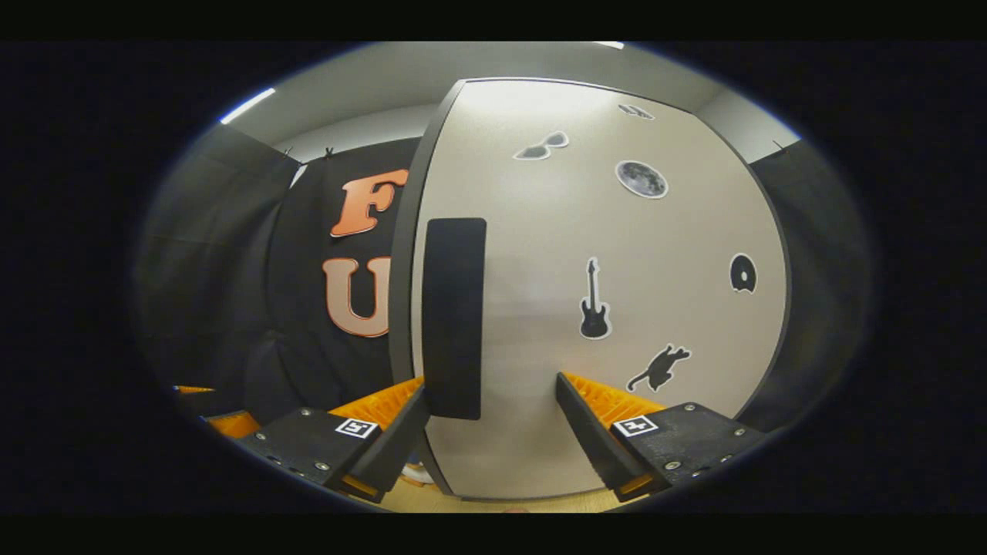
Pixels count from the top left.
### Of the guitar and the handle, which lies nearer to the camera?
the handle

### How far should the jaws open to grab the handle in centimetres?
~3 cm

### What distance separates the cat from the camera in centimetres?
~16 cm

